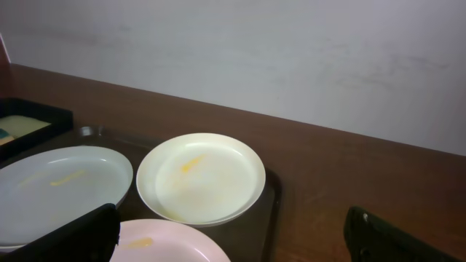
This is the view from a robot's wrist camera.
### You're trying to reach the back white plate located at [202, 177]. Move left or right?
Left

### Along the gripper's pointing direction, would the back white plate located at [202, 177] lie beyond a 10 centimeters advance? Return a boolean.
True

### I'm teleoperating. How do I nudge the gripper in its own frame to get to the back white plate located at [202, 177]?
Left: 4.7 centimeters, down: 14.9 centimeters, forward: 23.3 centimeters

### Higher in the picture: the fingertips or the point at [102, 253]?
The fingertips

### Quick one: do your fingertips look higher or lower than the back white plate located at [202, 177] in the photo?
Lower

